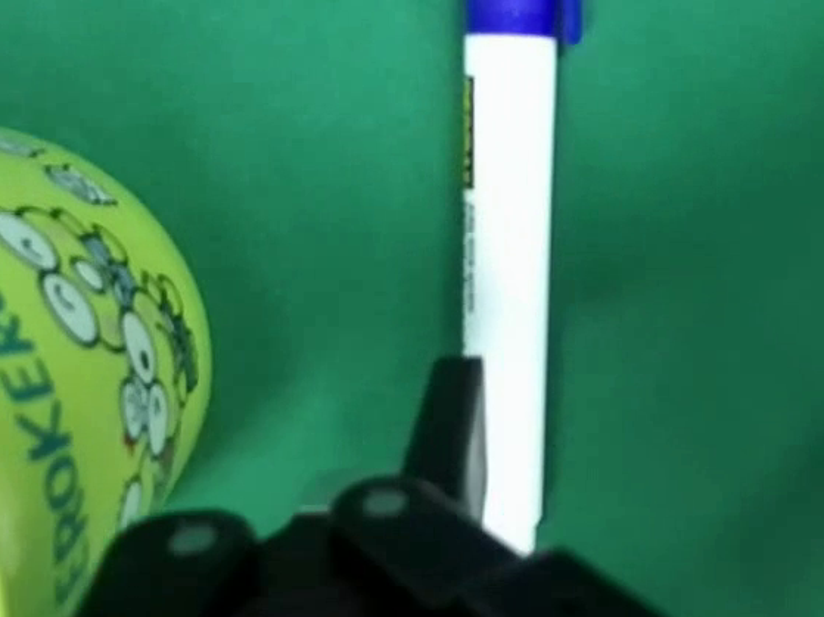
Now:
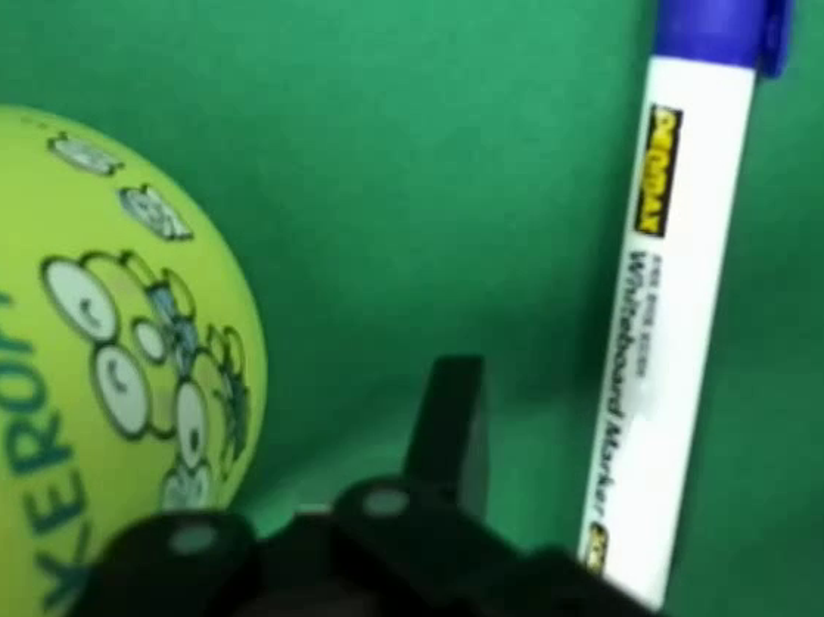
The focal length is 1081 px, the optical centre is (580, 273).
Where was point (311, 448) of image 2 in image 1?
[234, 404]
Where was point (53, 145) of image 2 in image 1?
out of view
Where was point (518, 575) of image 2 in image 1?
on the gripper
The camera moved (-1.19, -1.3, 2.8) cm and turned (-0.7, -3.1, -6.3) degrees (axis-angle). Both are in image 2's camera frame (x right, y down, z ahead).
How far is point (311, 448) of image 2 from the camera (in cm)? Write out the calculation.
Match in image 1: (234, 404)
Lens distortion: small
Corrected for the turn = (234, 404) rotated by (0.7, 3.1, 6.3) degrees = (286, 354)
Disparity in y = 354 - 448 = -94 px
Pixels from centre = 354 - 273 = 81 px
Depth = (focal length · move down - pixels from centre · move ahead) / disparity = (1081 · (-1.3) - 81 · 2.8) / (-94) = (-1405.3 - 226.8) / (-94) = -1632.1 / (-94) = 17.4 cm
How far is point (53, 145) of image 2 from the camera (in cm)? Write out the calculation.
Match in image 1: out of view, so can't triangulate
Estimated depth ≈ 14.6 cm
